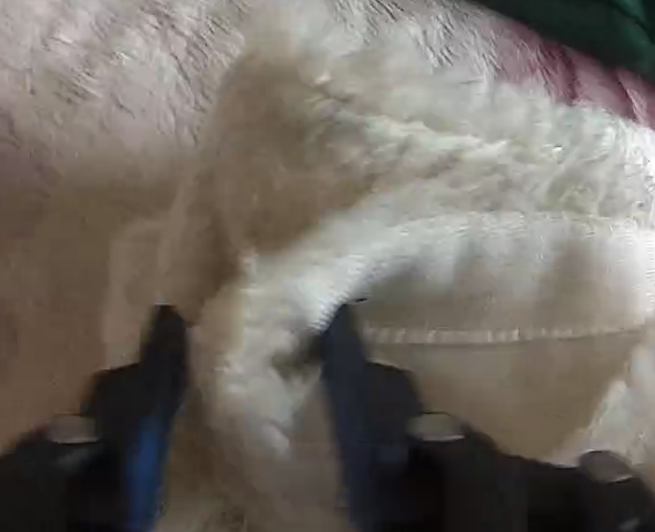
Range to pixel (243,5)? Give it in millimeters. about 288 millimeters
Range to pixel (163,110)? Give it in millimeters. about 268 millimeters
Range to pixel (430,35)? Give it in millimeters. about 332 millimeters
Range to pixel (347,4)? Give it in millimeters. about 313 millimeters
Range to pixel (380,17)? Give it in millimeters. about 320 millimeters
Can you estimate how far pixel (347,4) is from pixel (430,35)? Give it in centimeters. about 5.7 centimeters
